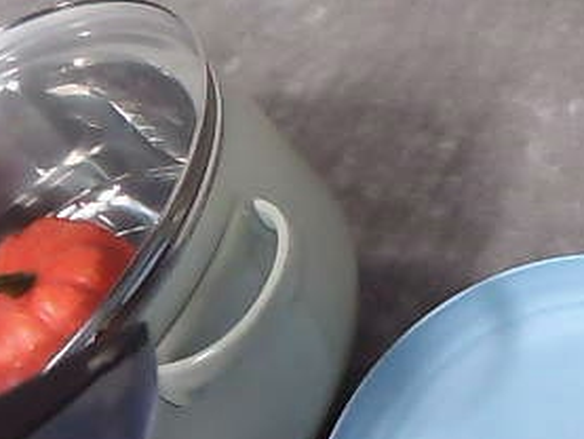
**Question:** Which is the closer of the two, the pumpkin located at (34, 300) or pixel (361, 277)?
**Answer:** the pumpkin located at (34, 300)

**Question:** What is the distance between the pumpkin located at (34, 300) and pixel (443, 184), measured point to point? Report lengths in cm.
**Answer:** 19.3 cm

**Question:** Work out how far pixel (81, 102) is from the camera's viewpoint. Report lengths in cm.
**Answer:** 47.2 cm

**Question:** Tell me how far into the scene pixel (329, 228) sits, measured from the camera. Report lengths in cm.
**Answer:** 40.5 cm

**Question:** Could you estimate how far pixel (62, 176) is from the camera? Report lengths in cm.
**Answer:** 49.9 cm

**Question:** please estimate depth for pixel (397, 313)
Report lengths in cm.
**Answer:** 43.6 cm

